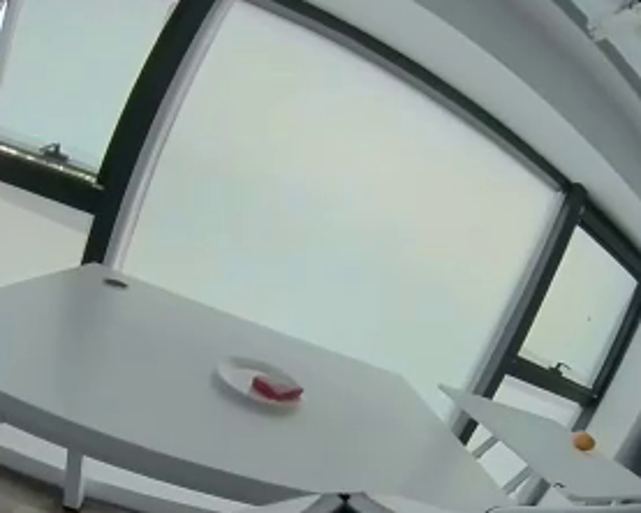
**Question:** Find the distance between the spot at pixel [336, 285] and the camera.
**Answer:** It's about 52.2 inches away.

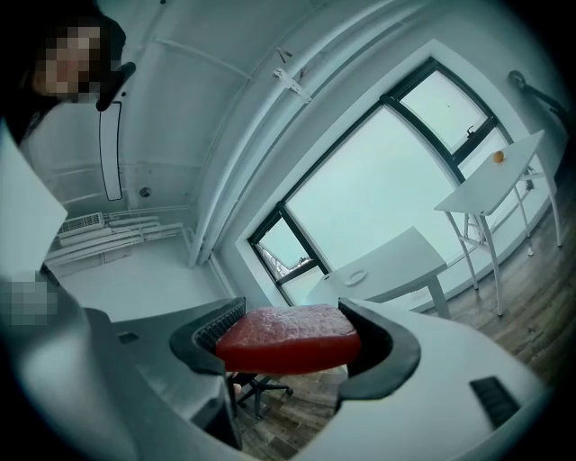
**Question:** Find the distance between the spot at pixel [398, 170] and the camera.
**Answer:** It's about 39.0 inches away.

